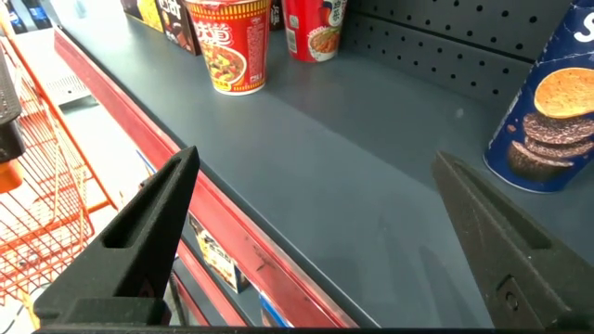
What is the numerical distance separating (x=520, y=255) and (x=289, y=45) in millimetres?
438

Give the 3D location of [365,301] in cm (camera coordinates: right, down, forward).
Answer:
(4.9, 9.4, 20.9)

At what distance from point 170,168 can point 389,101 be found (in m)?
0.32

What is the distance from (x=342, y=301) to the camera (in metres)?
0.20

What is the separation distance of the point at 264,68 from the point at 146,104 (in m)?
0.15

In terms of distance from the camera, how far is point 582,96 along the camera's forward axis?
0.20 m

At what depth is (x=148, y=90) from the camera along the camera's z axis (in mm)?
396

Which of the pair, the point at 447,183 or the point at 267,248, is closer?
the point at 447,183

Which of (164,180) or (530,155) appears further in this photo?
(530,155)

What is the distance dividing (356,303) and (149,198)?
168 mm

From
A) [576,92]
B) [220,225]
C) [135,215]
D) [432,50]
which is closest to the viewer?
[135,215]

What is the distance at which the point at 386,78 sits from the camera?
0.41 metres

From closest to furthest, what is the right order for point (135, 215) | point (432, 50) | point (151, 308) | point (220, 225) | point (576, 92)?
1. point (151, 308)
2. point (135, 215)
3. point (576, 92)
4. point (220, 225)
5. point (432, 50)

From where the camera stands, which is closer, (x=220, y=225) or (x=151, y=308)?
(x=151, y=308)

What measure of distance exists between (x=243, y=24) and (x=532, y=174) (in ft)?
1.04

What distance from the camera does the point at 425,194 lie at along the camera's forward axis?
0.27m

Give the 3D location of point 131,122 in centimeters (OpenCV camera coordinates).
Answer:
(-20.7, -5.5, 38.3)

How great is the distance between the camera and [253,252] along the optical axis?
0.25 metres

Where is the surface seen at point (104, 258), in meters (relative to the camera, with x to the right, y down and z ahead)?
(-0.045, 0.022, 0.072)

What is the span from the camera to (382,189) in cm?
27.3

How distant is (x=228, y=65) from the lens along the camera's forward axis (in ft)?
1.20

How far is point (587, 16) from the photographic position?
0.609 feet

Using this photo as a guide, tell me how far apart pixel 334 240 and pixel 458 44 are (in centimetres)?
30.7
